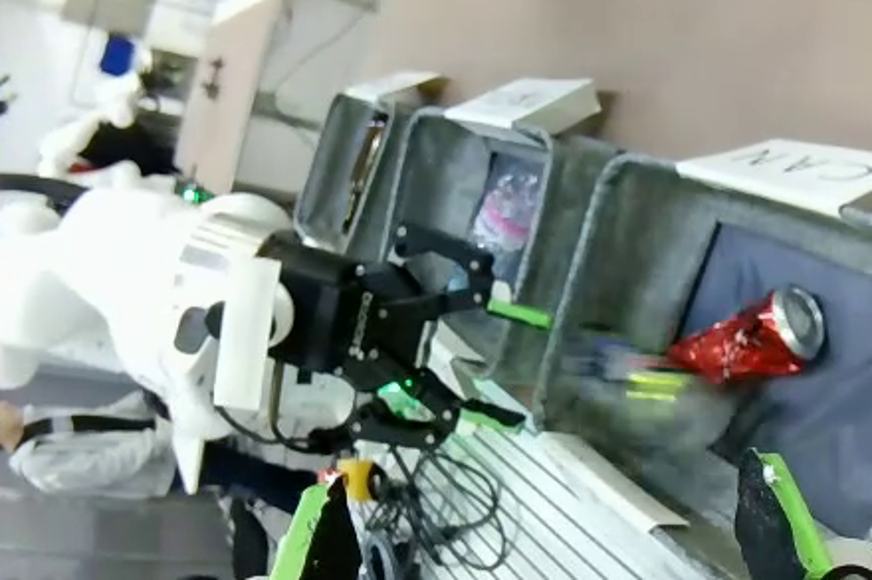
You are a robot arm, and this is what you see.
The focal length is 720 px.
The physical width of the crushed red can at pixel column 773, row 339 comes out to 0.045m.
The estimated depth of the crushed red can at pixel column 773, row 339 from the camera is 0.445m.
